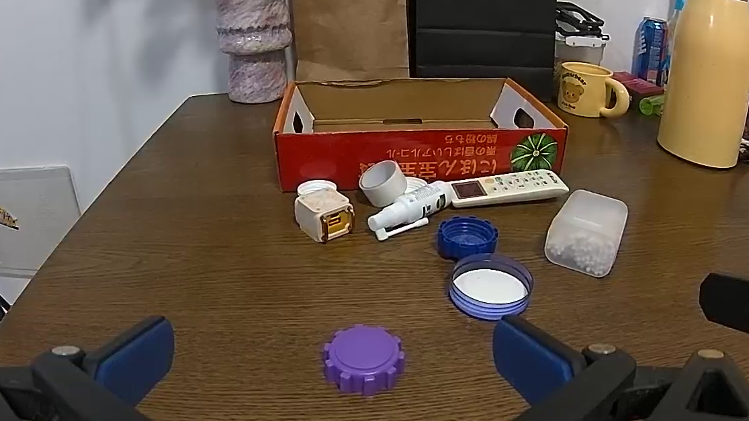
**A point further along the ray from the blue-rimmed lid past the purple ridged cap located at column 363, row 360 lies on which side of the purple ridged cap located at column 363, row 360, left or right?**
Left.

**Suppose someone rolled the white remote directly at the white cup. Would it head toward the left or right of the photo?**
Left.

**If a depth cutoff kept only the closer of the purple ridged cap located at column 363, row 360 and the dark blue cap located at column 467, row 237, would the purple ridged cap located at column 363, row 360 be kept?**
Yes.

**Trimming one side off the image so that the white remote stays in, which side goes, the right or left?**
Left.

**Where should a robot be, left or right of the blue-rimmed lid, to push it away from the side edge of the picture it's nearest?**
Right.

